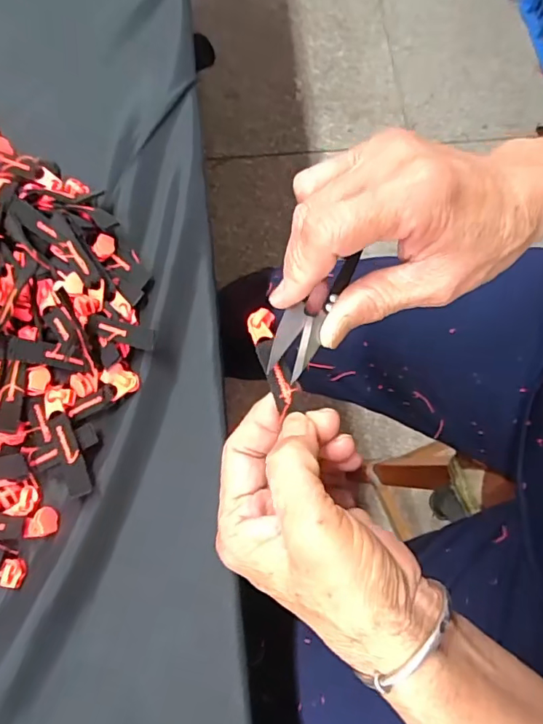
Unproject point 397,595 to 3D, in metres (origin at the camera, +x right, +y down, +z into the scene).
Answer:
(0.050, 0.092, 0.200)

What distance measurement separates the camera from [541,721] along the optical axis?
212mm

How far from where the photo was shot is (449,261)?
0.221m

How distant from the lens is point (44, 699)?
0.252 meters

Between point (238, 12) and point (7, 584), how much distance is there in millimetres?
1484

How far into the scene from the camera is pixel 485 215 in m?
0.215

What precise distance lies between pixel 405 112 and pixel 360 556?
130.0cm

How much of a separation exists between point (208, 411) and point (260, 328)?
7.2 centimetres

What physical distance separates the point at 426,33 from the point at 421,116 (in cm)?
25.8

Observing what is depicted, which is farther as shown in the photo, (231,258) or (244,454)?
(231,258)

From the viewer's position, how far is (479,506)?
45.0cm

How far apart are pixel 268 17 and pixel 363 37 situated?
256mm

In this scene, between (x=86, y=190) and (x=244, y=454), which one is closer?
(x=244, y=454)

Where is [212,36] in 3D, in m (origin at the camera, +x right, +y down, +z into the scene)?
(-0.162, -0.888, 1.382)

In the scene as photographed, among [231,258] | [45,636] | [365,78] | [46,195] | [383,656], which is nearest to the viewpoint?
[383,656]

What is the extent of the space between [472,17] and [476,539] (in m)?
1.439

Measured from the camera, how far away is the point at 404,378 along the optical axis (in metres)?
0.424

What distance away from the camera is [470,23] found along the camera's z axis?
131.8cm

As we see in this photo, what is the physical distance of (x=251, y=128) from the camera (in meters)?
1.224

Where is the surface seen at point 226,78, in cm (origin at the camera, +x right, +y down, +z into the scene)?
(-10.9, -68.1, 121.7)

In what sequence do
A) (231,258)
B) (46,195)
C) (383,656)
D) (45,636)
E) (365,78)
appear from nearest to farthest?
(383,656) → (45,636) → (46,195) → (231,258) → (365,78)

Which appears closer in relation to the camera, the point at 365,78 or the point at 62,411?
the point at 62,411

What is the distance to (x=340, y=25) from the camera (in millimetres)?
1286
